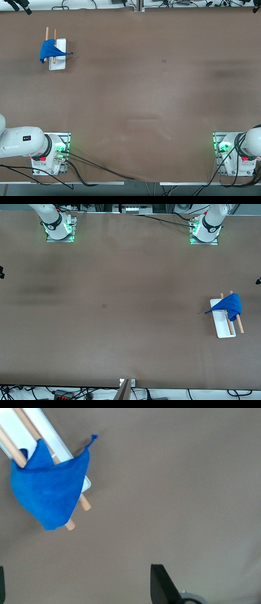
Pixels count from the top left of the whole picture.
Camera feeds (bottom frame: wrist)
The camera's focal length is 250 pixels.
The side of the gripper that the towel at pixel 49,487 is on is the left.
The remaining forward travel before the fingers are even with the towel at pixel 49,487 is 22.7 centimeters.
